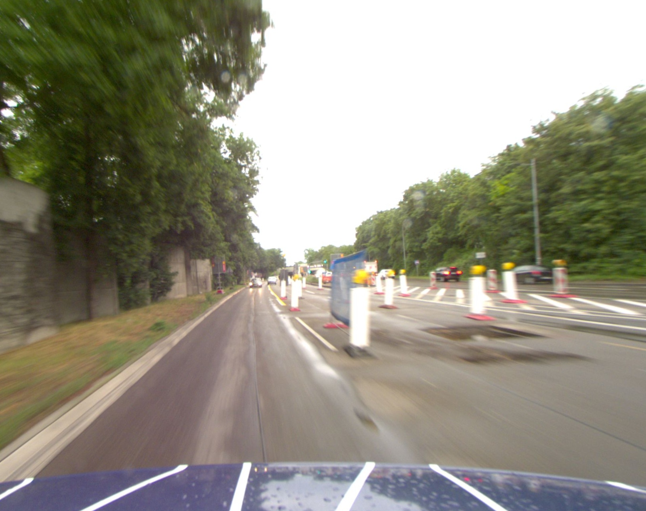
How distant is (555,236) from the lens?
112 feet

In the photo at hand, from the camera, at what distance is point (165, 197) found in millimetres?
16036

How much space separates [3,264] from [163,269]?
14245 mm

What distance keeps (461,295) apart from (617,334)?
41.7 ft

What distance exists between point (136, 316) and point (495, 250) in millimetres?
41120

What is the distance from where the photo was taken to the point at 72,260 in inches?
473

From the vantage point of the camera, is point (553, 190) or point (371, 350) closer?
point (371, 350)

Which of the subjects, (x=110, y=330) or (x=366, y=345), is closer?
(x=366, y=345)

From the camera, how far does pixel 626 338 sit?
9210mm

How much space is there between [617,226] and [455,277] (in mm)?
14361

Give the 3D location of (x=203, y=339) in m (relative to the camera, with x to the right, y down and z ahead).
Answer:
(-3.37, 2.32, 9.49)

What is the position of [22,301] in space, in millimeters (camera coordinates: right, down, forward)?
(-7582, 1126, 7725)

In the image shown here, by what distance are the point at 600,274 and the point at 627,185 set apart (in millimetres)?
6326

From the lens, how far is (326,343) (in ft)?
29.2

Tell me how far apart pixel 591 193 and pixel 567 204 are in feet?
4.99

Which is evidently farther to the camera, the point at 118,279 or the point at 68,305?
the point at 118,279

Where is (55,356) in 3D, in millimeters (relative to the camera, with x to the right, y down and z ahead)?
(-5568, 2084, 6465)

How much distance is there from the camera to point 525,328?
10.9 meters

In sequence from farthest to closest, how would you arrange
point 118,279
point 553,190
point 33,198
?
1. point 553,190
2. point 118,279
3. point 33,198

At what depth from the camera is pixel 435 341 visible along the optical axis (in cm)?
1012

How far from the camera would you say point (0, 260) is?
286 inches

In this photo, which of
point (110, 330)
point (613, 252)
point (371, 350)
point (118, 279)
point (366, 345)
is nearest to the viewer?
point (366, 345)

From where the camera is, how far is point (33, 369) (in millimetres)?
5639
